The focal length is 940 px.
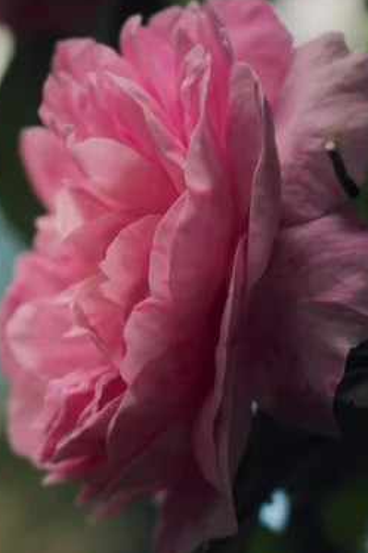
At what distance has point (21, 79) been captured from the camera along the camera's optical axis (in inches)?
9.7

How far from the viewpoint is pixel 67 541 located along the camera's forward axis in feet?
4.33

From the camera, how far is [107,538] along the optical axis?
3.98 ft

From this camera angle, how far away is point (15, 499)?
4.52 ft

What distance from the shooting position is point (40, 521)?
4.40 ft

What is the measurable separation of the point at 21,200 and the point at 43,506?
1.14 meters

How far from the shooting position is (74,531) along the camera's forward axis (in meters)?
1.28

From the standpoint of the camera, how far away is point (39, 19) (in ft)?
0.87

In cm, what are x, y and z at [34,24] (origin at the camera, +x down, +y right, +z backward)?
(-7, -4, -27)

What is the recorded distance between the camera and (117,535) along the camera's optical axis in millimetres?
1124

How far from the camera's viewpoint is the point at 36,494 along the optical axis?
131cm

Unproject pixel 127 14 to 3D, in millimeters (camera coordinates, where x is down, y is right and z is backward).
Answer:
(-72, -16, -259)

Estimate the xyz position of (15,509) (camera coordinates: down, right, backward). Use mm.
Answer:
(343, -248, -1377)
